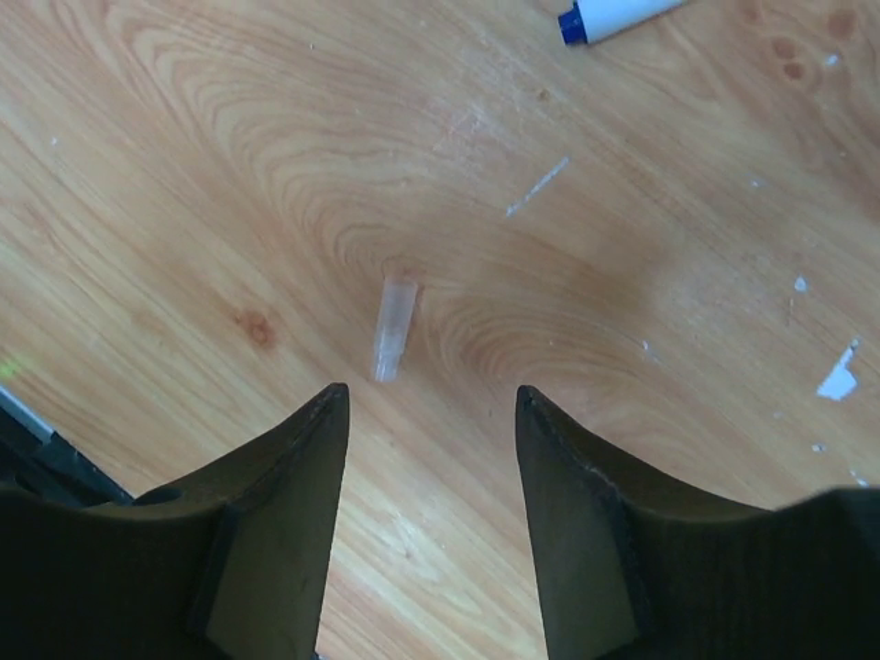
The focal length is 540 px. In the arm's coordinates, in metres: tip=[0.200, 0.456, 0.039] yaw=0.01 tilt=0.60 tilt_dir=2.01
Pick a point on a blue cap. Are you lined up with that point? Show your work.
Blue cap: pixel (572, 28)
Spot straight below the gripper: (435, 365)
Offset right in the picture ~ 0.035 m
Offset up in the picture ~ 0.093 m
Picture right, in the arm's axes = (cos(yaw), sin(yaw)) = (cos(0.01), sin(0.01)) = (1.000, 0.010)
Picture up, in the arm's axes = (-sin(yaw), cos(yaw)) = (-0.010, 1.000)
Move = offset right * picture right + offset up * picture up = 0.035 * (1.000, 0.010) + 0.093 * (-0.010, 1.000) = (0.034, 0.093) m
Target = tip + move = (0.200, 0.456) + (0.034, 0.093) = (0.234, 0.549) m
Distance to move = sqrt(0.034**2 + 0.093**2) = 0.099 m
Lined up (within 0.02 m)? 0.099 >= 0.02, so no
